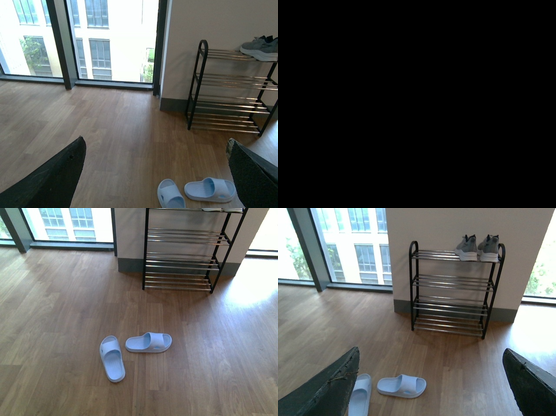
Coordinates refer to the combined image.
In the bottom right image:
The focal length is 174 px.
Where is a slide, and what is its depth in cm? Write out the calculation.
Pixel: (402, 386)
Endpoints: (378, 382), (424, 389)
Size in the image = √((424 - 378)² + (389 - 382)²) = 47 px
Real size ≈ 22.0 cm
Distance from the camera = focal length × real size / size in the image = 174 × 22.0 / 47 = 81.4 cm
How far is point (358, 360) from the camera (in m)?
0.10
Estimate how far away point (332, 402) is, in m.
0.07
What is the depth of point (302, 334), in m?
1.13
